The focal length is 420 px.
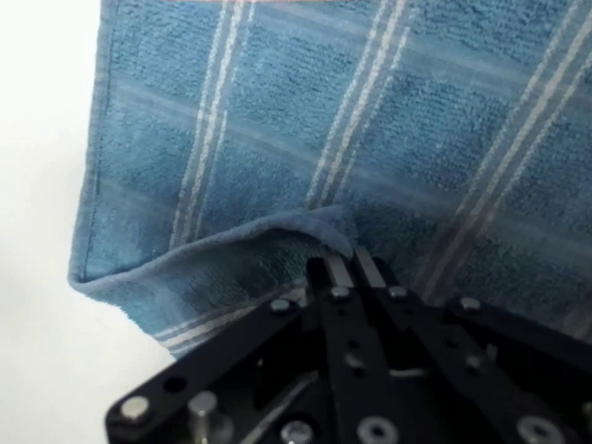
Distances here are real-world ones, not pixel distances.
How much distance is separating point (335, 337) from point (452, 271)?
0.097 meters

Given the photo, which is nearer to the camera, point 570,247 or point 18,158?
point 570,247

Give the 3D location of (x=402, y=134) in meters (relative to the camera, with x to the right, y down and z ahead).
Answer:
(0.040, -0.033, 0.163)

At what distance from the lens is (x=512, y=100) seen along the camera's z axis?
153 mm

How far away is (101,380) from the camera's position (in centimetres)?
26.5

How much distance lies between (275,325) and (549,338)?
6.7cm

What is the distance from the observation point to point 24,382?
285mm

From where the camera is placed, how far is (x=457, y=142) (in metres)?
0.160

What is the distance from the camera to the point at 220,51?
6.39 inches

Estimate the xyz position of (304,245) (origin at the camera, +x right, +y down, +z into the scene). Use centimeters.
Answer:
(0.3, 1.0, 17.6)

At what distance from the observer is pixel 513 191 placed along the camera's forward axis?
164 mm

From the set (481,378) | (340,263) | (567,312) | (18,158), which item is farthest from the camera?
(18,158)

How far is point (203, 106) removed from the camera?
172mm

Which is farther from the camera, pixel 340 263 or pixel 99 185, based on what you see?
pixel 99 185

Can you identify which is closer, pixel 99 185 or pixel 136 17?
pixel 136 17

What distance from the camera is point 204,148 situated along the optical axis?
0.590 feet

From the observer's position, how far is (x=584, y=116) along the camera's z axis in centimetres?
15.2

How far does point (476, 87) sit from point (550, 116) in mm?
27

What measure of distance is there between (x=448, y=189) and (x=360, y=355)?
0.316 ft

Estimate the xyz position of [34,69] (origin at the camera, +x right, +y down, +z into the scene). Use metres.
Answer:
(-0.124, -0.072, 0.191)

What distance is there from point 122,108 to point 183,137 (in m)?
0.031

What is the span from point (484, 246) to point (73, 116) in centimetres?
19.3

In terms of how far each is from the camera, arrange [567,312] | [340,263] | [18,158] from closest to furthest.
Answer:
[340,263] < [567,312] < [18,158]
